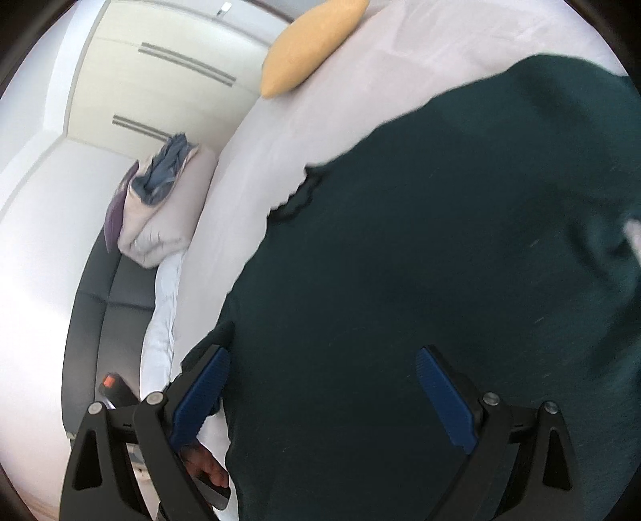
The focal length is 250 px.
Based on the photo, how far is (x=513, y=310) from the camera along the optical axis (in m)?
0.086

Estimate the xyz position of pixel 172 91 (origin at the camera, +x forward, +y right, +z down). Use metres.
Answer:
(1.339, -1.257, -1.556)

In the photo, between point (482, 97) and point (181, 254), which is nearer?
point (482, 97)

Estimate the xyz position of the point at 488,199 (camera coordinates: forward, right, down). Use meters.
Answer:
(0.103, 0.087, -0.040)

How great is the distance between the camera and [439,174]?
0.130 m

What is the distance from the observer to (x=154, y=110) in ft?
4.634

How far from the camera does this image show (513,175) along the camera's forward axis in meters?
0.090

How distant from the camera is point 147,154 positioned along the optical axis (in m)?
1.750

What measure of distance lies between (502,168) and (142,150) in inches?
106.32

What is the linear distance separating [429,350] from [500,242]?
63mm

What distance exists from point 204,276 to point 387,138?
566 mm

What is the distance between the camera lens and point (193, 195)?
106.7cm

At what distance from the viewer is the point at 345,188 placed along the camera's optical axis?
203 mm

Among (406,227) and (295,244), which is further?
(295,244)

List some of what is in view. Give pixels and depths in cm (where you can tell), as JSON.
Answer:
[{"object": "white bed sheet", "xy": [321, 120], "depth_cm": 30.7}, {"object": "dark green garment", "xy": [421, 281]}]

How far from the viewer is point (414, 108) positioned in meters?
0.172

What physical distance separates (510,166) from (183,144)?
1.492m

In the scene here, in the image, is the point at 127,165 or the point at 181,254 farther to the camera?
the point at 127,165
